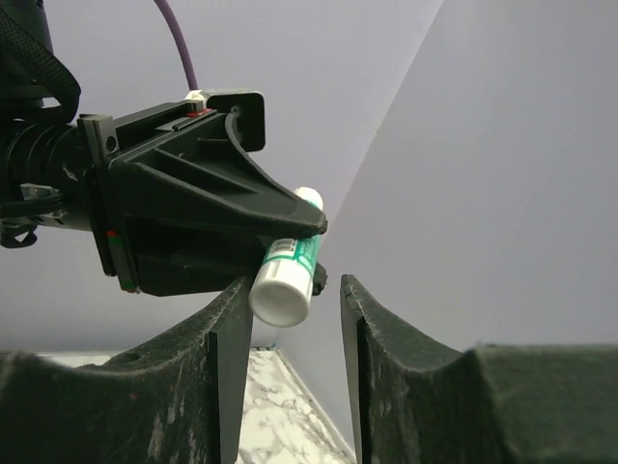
Please work out how wide the glue stick at (280, 295) is. [centimeters]

1.8cm

Tell me the actual length of the glue stick at (280, 295). [centimeters]

3.2cm

For this image, determine the depth of the glue stick at (280, 295). [centimeters]

12.1cm

